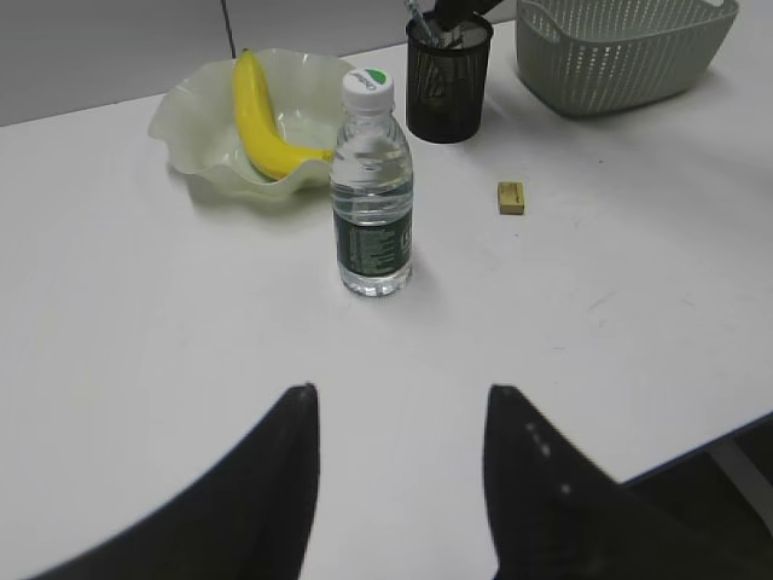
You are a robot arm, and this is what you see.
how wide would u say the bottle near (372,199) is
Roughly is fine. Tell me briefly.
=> Around 0.06 m across.
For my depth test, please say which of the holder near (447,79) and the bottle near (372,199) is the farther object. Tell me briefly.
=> The holder, I'd say.
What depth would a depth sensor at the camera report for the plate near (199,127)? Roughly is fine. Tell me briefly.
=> Maybe 0.58 m.
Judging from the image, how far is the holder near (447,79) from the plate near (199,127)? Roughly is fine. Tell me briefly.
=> ~0.24 m
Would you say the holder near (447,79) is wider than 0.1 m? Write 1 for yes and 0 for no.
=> 0
